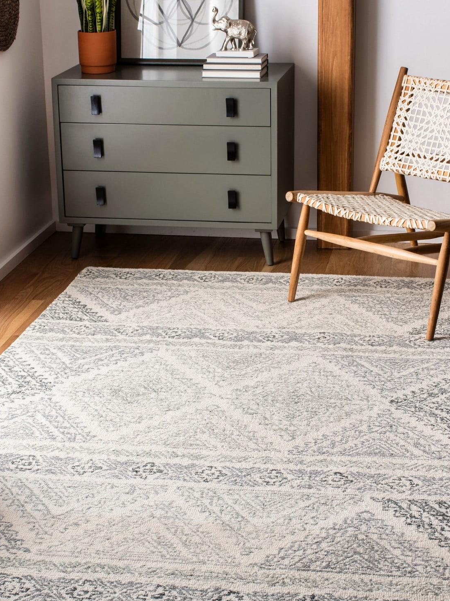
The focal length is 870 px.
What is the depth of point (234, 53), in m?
3.395
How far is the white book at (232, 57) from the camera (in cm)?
339.5
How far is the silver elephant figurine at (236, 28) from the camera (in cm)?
343.8
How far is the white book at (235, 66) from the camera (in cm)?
338.9
